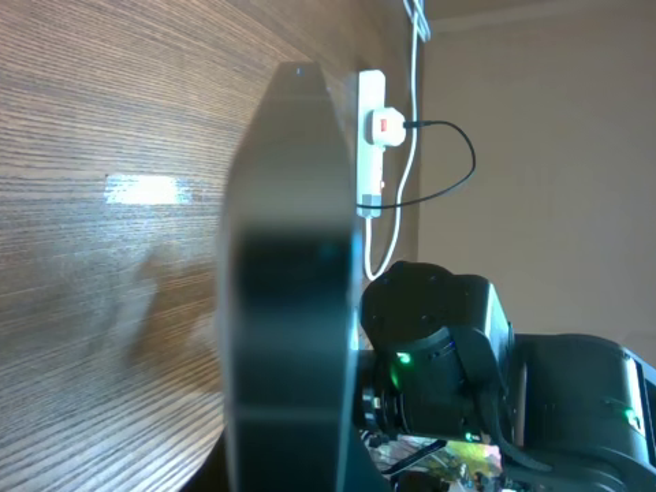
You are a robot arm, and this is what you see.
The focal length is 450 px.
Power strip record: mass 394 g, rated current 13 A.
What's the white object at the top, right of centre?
It's a white power strip with a plug in it.
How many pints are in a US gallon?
There are 8 pints in a US gallon.
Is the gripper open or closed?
Can't tell from this view
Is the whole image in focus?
No, the dark object in the centre foreground is blurry, while the background is sharper.
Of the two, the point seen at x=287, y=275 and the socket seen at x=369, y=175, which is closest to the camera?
The point seen at x=287, y=275.
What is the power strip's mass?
394 g
